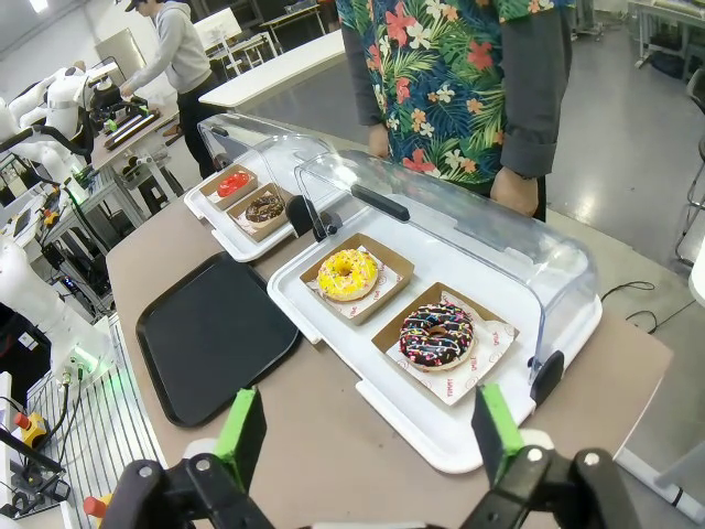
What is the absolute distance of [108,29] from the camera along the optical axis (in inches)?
153.79

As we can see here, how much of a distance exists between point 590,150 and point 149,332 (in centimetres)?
244.7

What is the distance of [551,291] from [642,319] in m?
1.299

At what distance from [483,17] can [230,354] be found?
0.643m

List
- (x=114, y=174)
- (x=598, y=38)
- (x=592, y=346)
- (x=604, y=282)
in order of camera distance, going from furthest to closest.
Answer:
(x=598, y=38)
(x=114, y=174)
(x=604, y=282)
(x=592, y=346)

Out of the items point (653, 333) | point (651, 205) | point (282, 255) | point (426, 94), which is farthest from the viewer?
point (651, 205)

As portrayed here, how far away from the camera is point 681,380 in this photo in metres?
0.995

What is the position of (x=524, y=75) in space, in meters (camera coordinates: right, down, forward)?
(0.238, -0.274, 0.468)

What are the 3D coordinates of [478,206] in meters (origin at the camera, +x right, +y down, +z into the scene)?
(0.136, -0.072, 0.414)

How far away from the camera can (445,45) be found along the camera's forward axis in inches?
20.74

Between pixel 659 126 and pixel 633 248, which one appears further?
pixel 659 126

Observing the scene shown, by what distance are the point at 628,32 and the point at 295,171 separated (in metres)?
5.117

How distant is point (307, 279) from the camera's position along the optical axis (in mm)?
651

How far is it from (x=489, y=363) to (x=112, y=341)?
90.1 cm

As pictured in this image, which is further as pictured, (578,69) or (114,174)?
(578,69)

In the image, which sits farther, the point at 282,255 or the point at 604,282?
the point at 604,282

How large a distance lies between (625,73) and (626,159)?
1578mm

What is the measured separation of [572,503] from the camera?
0.269 feet

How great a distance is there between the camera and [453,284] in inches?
22.38

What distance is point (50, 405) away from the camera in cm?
83.6

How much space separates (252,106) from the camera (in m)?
1.521

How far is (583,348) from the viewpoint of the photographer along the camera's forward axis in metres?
0.432

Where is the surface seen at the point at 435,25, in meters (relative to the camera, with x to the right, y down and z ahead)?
(0.125, -0.374, 0.513)
